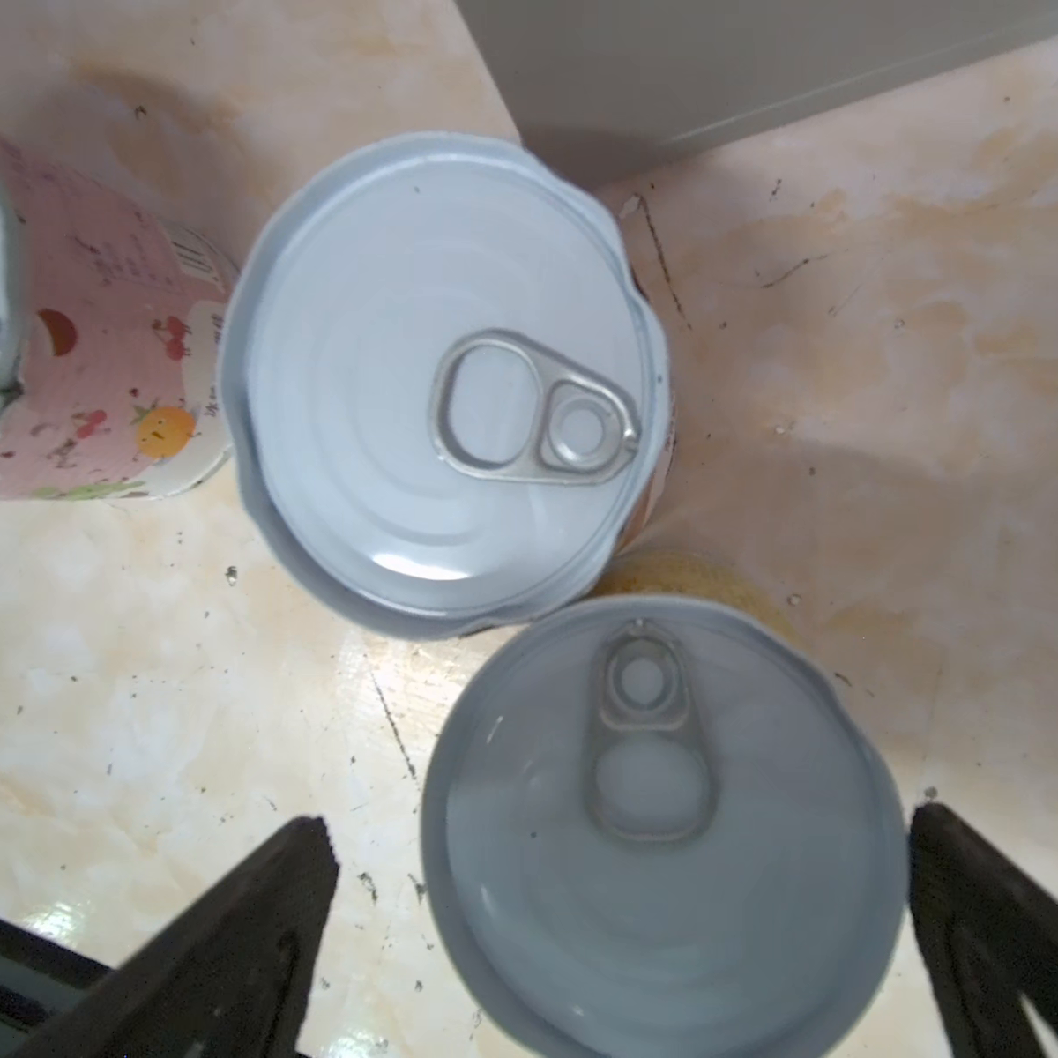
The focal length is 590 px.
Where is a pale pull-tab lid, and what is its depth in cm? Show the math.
Location: (584, 435)
Edge pixels: (431, 398), (637, 417)
Span in the image = sqrt((637 - 431)^2 + (417 - 398)^2) = 207 px
Physical span: about 3.3 cm
Depth = focal length * physical span / span in the image = 590 * 3.3 / 207 = 9.4 cm
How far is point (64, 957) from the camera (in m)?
0.178
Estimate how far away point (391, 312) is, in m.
0.096
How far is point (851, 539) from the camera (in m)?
0.145
